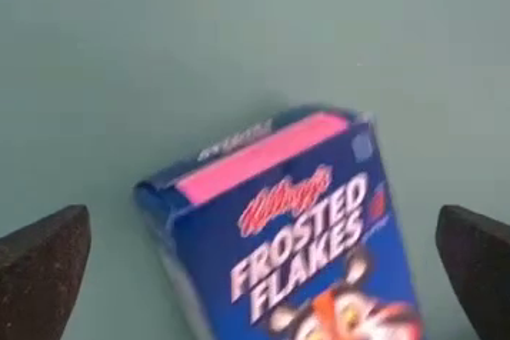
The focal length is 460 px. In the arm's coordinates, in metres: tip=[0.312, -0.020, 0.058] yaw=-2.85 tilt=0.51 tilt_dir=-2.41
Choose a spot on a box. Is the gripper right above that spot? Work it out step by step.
Box: at (299, 256)
Where the gripper would land: (233, 208)
Error right in the image ≈ 0.022 m
Error up in the image ≈ -0.018 m
Image right, in the arm's axes = (cos(yaw), sin(yaw)) = (cos(-2.85), sin(-2.85)) = (-0.958, -0.287)
Image up, in the arm's axes = (-sin(yaw), cos(yaw)) = (0.287, -0.958)
Move = error right × image right + error up × image up = 0.022 × (-0.958, -0.287) + (-0.018) × (0.287, -0.958) = (-0.026, 0.011) m
Target = tip + move = (0.312, -0.020) + (-0.026, 0.011) = (0.286, -0.009) m
Distance to move = √((-0.026)² + 0.011²) = 0.028 m
Lined up (within 0.02 m)? 0.028 ≥ 0.02, so no
